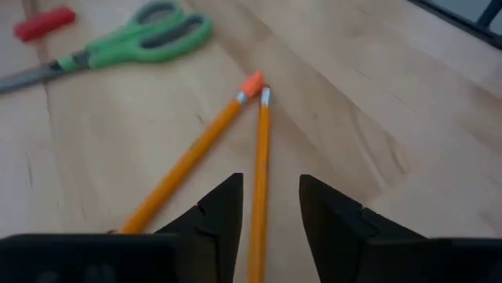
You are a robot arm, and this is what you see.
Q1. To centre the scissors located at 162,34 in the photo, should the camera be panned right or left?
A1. left

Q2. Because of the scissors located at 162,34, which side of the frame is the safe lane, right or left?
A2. right

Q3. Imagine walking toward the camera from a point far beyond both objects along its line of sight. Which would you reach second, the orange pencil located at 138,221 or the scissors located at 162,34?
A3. the orange pencil

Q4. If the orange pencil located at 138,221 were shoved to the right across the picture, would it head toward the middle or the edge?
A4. the middle

